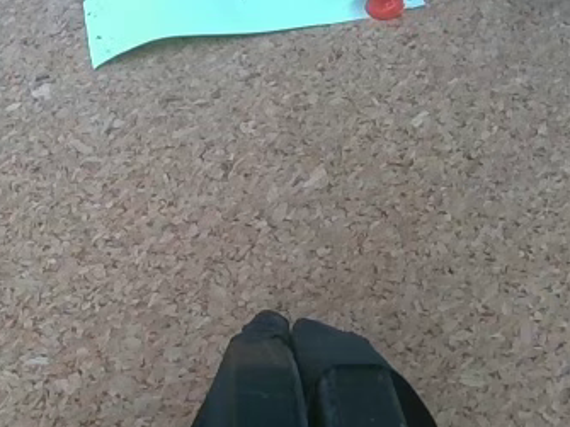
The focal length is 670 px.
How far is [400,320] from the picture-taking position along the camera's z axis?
0.110 m

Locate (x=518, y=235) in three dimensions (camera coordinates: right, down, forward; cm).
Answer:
(4.0, 0.4, 12.0)

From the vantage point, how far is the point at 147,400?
101 mm

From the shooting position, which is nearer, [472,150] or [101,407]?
[101,407]

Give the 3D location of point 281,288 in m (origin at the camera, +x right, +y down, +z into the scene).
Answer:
(-0.001, 0.013, 0.113)

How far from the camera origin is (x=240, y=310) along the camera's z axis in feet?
0.363

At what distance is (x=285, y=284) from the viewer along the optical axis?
11.4cm

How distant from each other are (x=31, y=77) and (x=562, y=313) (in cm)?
11.5

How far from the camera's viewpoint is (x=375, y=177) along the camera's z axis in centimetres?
12.8

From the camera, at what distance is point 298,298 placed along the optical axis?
112 millimetres

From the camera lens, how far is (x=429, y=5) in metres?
0.159

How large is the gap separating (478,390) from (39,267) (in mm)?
76

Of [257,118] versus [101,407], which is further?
[257,118]

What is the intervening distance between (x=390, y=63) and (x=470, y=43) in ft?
0.061

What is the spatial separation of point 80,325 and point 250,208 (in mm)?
37

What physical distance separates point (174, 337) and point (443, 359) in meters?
0.043

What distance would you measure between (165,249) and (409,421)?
6.0 cm

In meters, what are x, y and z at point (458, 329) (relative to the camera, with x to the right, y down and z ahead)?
(0.028, 0.019, 0.109)

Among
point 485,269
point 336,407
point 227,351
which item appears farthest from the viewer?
point 485,269

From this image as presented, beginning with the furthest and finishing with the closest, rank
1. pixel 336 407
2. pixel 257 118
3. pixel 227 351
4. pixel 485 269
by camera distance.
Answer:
pixel 257 118, pixel 485 269, pixel 227 351, pixel 336 407

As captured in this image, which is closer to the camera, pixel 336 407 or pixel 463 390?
pixel 336 407

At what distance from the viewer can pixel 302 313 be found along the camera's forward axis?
0.362 feet

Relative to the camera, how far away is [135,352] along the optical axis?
105 mm
